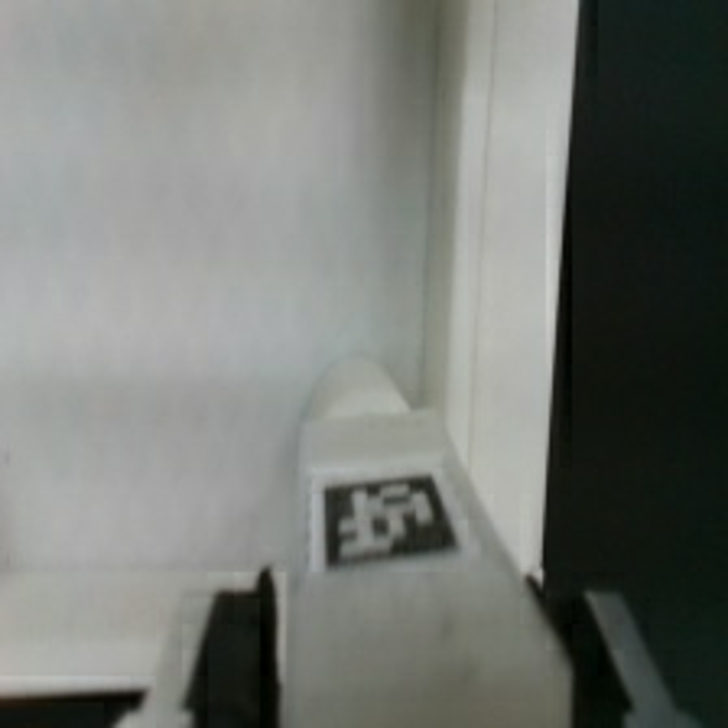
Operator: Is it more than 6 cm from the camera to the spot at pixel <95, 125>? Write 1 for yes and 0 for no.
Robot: 1
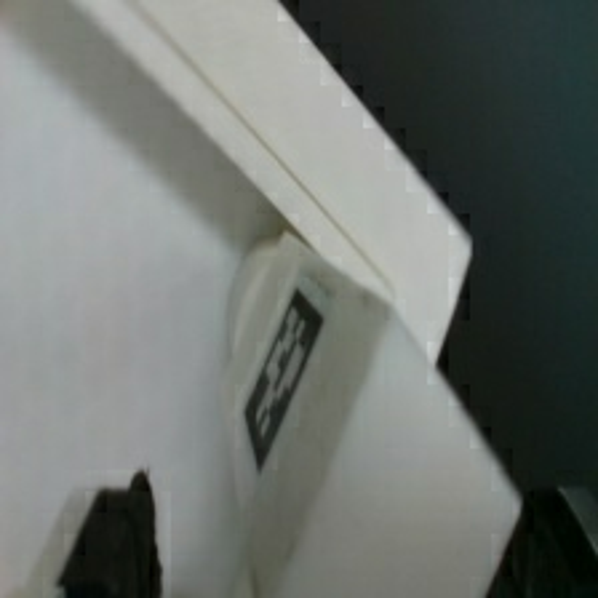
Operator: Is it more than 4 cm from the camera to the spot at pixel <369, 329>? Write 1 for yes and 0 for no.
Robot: 1
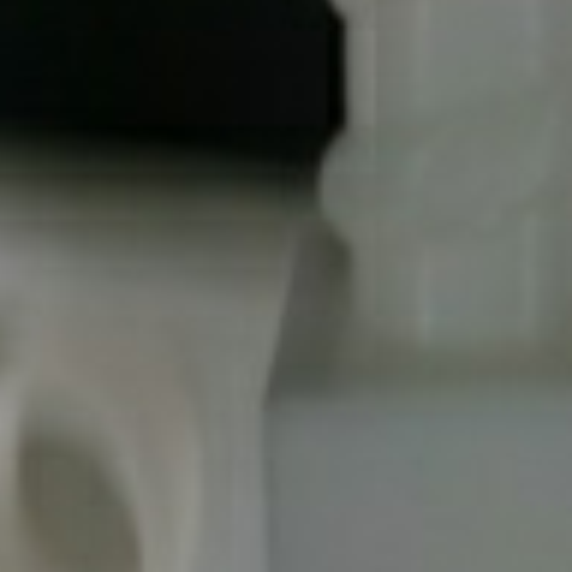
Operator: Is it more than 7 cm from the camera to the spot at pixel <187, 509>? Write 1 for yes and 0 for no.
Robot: 1
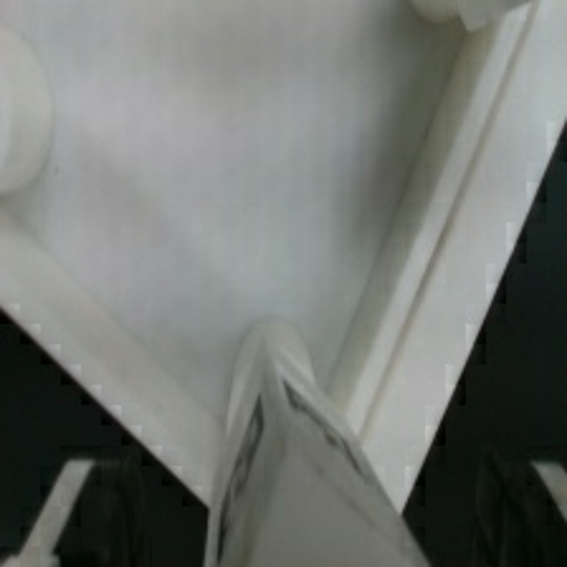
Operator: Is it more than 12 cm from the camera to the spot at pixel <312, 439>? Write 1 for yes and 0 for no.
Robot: 0
